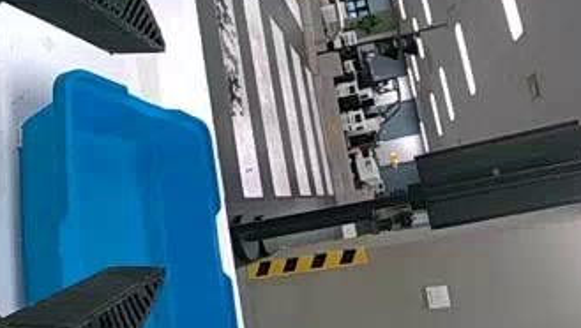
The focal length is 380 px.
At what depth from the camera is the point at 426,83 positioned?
26.217 feet

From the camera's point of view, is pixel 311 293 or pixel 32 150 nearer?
pixel 32 150

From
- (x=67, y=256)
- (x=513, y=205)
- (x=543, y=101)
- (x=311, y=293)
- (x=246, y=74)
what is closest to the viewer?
(x=67, y=256)

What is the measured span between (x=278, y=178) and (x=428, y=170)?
6.973 feet

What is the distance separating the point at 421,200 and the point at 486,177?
0.283 metres

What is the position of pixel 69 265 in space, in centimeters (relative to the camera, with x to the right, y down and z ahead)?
(-15.5, 7.1, 27.4)

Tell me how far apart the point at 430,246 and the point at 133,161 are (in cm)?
214.2

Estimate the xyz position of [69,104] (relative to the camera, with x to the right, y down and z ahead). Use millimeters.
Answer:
(-168, -45, 296)

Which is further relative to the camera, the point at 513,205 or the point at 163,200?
the point at 513,205

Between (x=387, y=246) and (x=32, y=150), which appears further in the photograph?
(x=387, y=246)

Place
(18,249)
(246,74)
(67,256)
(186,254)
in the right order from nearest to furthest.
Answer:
(67,256), (18,249), (186,254), (246,74)

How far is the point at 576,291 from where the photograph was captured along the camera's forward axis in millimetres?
2049

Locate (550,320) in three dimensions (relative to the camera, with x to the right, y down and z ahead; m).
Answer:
(1.441, 0.869, 2.074)

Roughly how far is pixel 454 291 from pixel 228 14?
263.4 centimetres

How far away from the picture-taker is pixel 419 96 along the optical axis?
26.305 feet

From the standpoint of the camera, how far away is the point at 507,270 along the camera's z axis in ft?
7.062

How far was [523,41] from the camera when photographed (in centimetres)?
403.4

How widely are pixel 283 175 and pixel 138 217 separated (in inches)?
134.41

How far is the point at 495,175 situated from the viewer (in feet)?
5.093

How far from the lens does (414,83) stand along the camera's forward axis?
26.513 ft

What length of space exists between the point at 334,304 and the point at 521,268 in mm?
1111

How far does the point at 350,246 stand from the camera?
2.571m

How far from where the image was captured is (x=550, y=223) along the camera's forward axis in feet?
6.966
